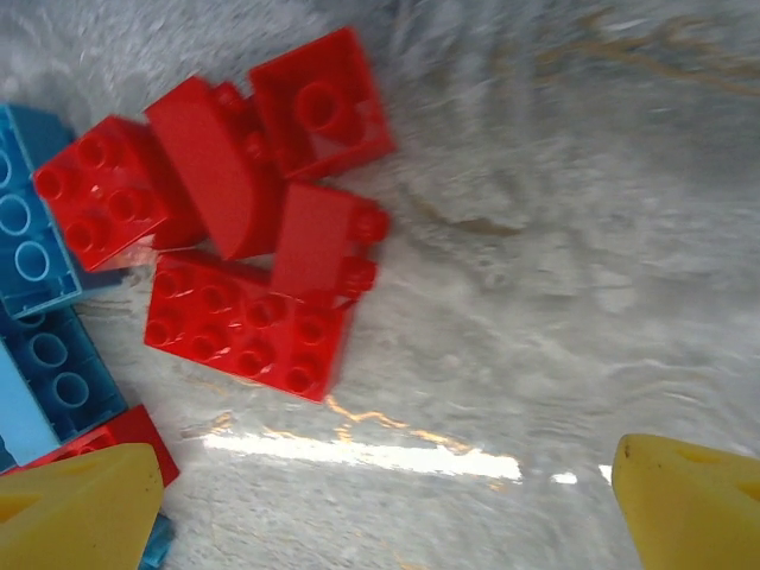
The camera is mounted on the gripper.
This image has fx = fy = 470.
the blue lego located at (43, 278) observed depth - 0.151 metres
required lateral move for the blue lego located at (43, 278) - left
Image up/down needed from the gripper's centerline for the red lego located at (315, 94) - up
